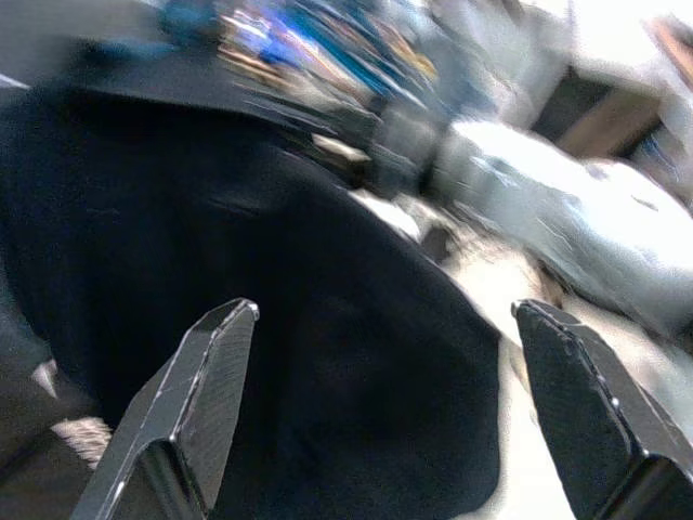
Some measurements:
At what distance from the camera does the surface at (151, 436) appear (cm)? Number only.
6.6
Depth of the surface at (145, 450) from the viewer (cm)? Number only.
6.5
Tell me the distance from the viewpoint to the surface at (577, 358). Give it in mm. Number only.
83
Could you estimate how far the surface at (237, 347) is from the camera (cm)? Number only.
9.6
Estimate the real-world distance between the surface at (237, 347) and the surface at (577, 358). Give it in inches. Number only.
2.7
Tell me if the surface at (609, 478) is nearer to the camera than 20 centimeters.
Yes
